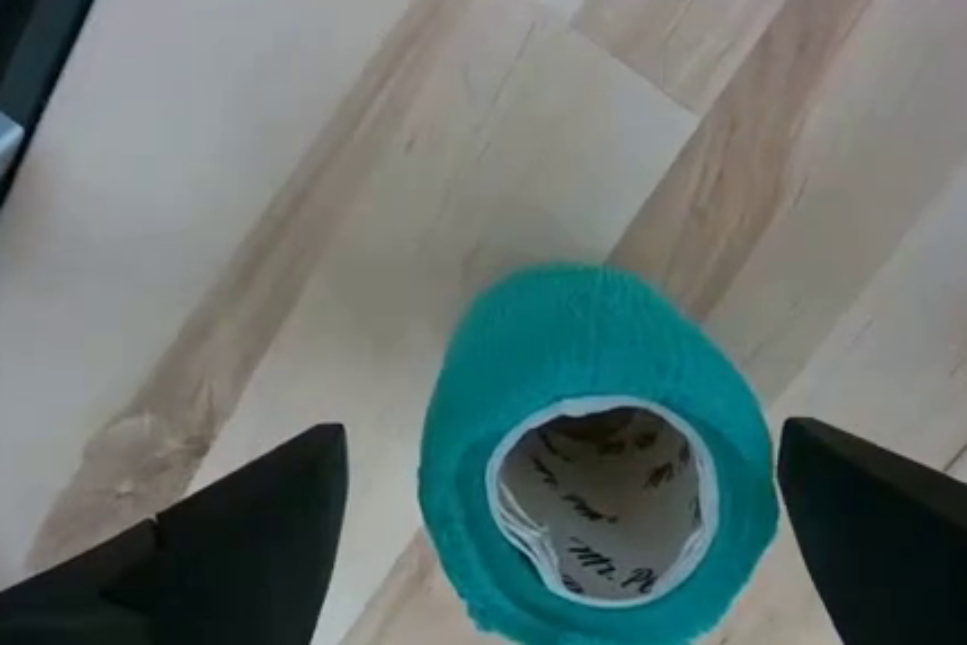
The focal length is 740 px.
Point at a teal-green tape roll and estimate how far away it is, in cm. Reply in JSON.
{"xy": [598, 499], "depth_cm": 11.7}
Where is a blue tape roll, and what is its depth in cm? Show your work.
Position in the image: (569, 334)
Edge pixels: (423, 453), (770, 473)
Span in the image = √((770 − 423)² + (473 − 453)²) = 348 px
True span ≈ 4.5 cm
Depth = focal length × true span ÷ span in the image = 740 × 4.5 ÷ 348 = 9.6 cm
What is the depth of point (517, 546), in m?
0.096
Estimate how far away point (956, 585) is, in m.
0.072
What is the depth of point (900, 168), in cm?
13.0
